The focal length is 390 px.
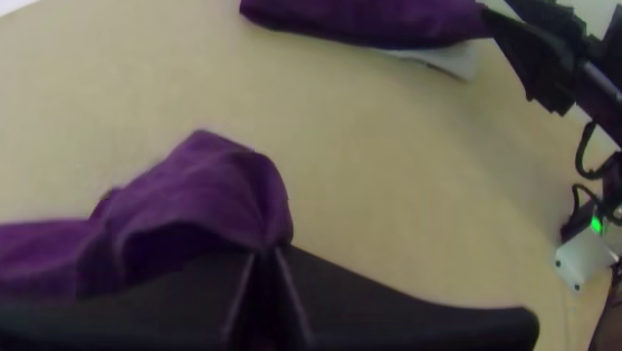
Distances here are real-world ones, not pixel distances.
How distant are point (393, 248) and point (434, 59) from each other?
273mm

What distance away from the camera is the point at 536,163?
0.438m

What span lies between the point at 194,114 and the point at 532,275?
37.0 cm

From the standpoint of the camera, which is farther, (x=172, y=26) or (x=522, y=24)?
(x=172, y=26)

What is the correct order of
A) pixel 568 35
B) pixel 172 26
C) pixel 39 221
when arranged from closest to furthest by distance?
1. pixel 39 221
2. pixel 568 35
3. pixel 172 26

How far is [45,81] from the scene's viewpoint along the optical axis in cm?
31.1

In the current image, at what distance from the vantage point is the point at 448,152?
1.314ft

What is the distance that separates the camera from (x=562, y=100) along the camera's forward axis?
0.254 metres

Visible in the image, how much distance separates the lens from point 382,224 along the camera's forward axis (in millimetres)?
327

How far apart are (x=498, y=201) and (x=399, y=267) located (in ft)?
0.512

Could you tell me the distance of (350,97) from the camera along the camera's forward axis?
0.406 meters

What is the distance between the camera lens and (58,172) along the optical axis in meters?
0.267

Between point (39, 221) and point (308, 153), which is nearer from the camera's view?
point (39, 221)

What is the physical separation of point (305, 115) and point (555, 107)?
0.232 meters

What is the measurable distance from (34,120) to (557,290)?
0.549m

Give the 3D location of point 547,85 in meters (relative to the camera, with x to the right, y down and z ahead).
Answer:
(0.188, -0.066, 0.256)

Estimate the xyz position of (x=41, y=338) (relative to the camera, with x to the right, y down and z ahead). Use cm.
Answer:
(-3.2, 2.1, 3.6)

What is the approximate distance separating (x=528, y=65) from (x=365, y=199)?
0.591ft

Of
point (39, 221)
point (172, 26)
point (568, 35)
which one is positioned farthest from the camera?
point (172, 26)

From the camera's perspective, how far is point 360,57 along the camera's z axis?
452 millimetres

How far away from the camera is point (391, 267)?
0.305 meters

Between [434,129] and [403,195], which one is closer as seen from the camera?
[403,195]

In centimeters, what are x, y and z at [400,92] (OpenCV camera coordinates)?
(10.6, -9.5, 43.4)
